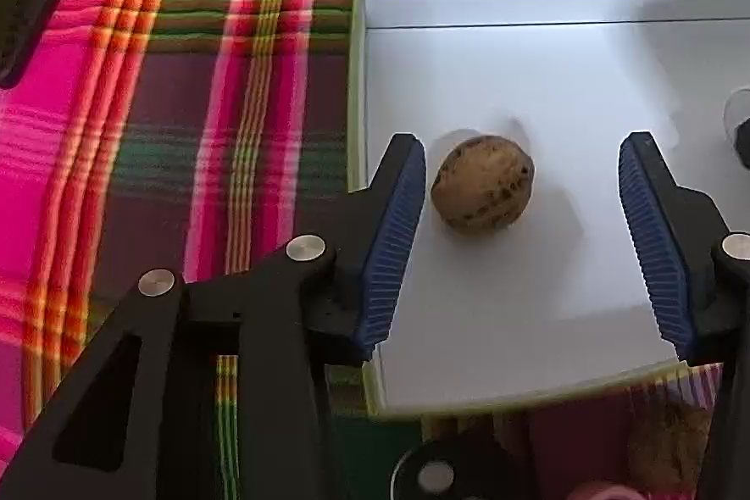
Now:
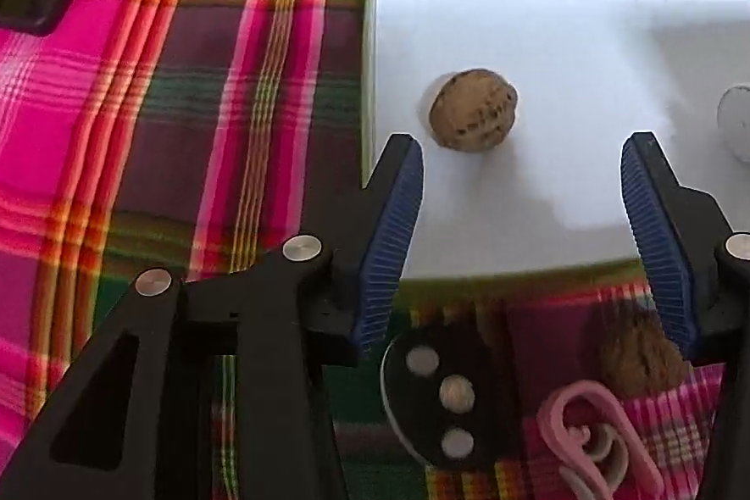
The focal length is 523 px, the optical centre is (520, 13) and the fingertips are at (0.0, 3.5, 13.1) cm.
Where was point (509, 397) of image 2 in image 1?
out of view
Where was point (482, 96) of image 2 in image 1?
[493, 175]
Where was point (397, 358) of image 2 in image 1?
[408, 476]
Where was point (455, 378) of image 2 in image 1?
out of view
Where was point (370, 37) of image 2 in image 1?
[357, 91]
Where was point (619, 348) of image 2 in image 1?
[650, 449]
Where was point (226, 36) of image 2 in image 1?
[200, 88]
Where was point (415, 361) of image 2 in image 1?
[428, 478]
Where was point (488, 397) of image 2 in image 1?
out of view
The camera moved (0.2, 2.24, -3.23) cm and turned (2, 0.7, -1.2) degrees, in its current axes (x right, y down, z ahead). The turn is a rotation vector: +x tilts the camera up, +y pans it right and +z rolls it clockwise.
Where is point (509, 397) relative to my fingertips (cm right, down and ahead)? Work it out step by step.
Same point in image 1: out of view, so can't triangulate
Depth ≈ 12.7 cm
Right of the camera ≈ -0.3 cm
Down from the camera ≈ 11.6 cm
Offset = (right, down, depth) - fingertips = (-0.3, 11.6, 12.7) - (0.0, 3.5, 13.1) = (-0.3, 8.1, -0.4) cm
Between the fingers? no
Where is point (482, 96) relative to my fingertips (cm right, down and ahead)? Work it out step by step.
Same point in image 1: (493, 175)
Lens distortion: small
Corrected for the turn = (493, 175) rotated by (-2, -0.7, 1.2) degrees = (483, 195)
Disparity in y = 195 - 96 = 99 px
Pixels from centre = 195 - 13 = 182 px
Depth = (focal length × move down - pixels from centre × move ahead) / disparity = (523 × 2.24 - 182 × (-3.23)) / 99 = (1171.52 - (-587.86)) / 99 = 1759.38 / 99 = 17.8 cm
Right of the camera = (x - centre x) × depth / focal length = (482 - 520) × 17.8 / 523 = -1.3 cm
Down from the camera = (y - centre y) × depth / focal length = (96 - 13) × 17.8 / 523 = 2.8 cm
Offset = (right, down, depth) - fingertips = (-1.3, 2.8, 17.8) - (0.0, 3.5, 13.1) = (-1.3, -0.7, 4.7) cm
Between the fingers? no
